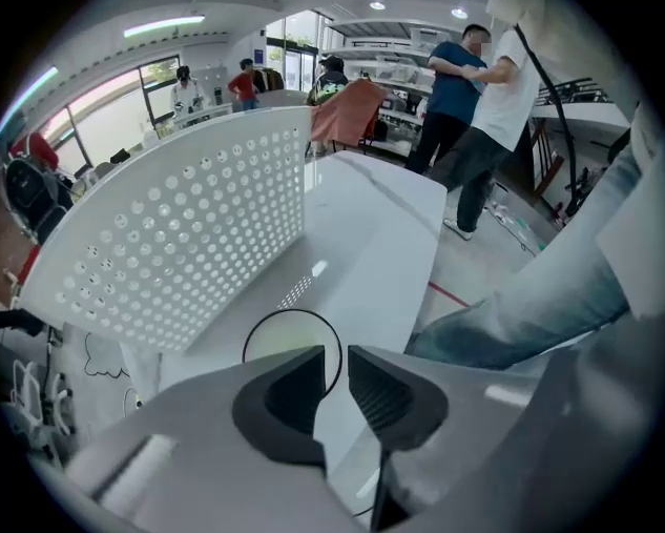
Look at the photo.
Checking: how far is the white table at pixel column 364, row 249 from my camera right now? Answer: About 312mm
Checking: how far is the spot at pixel column 362, row 305 from my camera right now? Answer: About 248mm
Checking: how far is the spot at pixel column 406, row 144 from my camera right now? Answer: About 1673mm
Checking: how far is the spot at pixel column 373, row 302 from my camera right now? Answer: About 252mm
Checking: how far is the spot at pixel column 375, row 145 from my camera right now? Answer: About 1808mm
Checking: how far is the spot at pixel column 468, row 238 from my camera right now? Answer: About 1090mm
What's the z-distance of the spot at pixel column 381, row 243 from the camera? Answer: About 324mm
the camera and the spot at pixel column 421, row 224 more than 600mm apart? Answer: No
